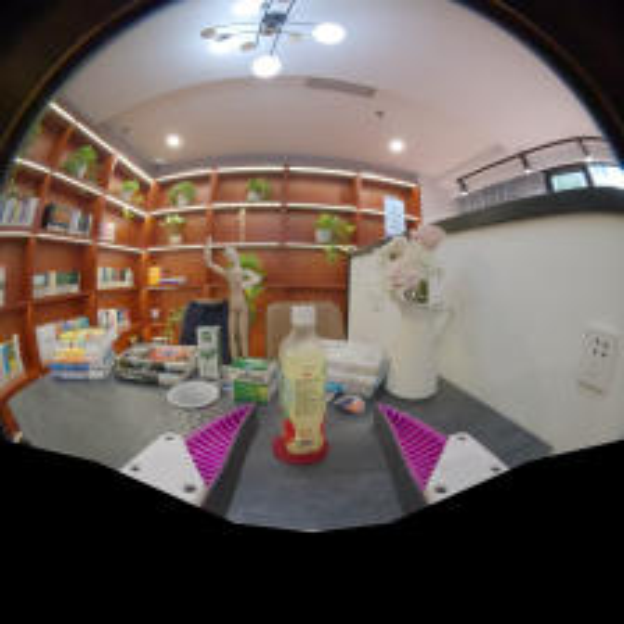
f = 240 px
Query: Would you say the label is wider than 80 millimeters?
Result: no
